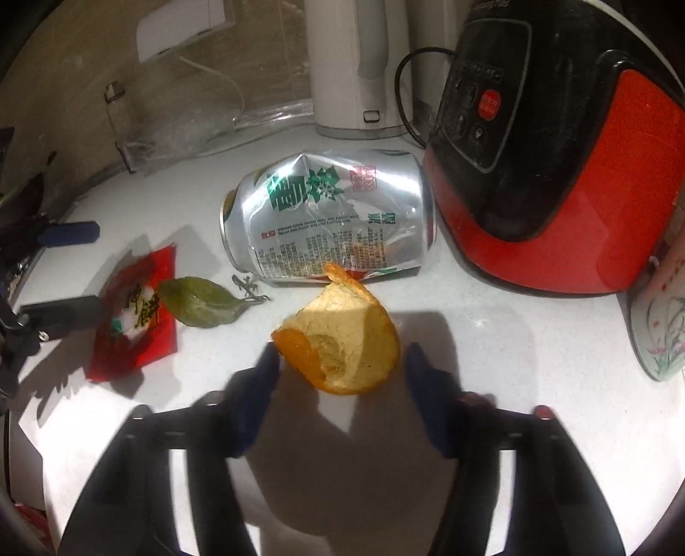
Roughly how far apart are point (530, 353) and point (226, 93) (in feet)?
1.82

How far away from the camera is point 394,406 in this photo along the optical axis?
0.11 m

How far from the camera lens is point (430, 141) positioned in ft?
0.68

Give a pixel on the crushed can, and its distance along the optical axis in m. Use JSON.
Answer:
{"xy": [330, 227], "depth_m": 0.124}

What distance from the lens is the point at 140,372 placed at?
129 millimetres

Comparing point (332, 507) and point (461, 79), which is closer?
point (332, 507)

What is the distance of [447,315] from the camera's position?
5.54 inches

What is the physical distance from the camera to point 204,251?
0.644 ft

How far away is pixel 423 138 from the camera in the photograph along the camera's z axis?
0.944 ft

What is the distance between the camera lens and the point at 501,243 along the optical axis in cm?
12.3

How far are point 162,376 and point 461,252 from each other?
0.21 meters

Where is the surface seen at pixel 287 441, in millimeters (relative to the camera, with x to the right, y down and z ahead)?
(-25, 75, 106)

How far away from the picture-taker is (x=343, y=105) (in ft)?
0.92

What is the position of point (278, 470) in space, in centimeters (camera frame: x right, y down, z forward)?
(-2.9, 8.7, 9.6)

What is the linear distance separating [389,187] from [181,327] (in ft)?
0.50

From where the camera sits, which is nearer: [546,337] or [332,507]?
[332,507]

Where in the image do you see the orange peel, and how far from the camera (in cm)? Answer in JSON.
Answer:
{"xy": [343, 338], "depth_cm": 11.2}

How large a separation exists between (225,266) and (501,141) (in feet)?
0.64

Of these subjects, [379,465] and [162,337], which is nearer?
[379,465]
